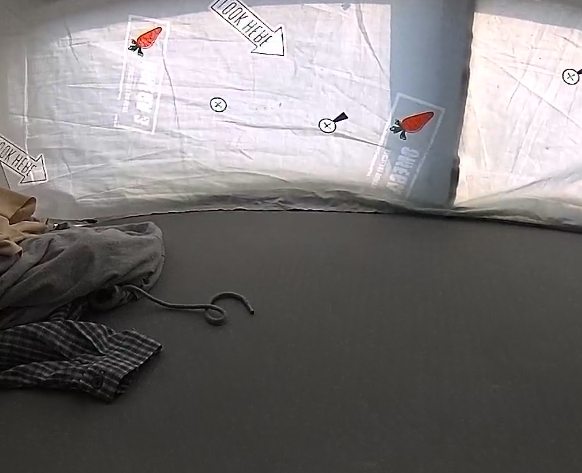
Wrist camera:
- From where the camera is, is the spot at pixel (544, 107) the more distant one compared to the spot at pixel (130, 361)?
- Yes
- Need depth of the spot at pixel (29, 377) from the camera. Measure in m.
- 0.531 m
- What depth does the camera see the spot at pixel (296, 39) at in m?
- 0.799 m
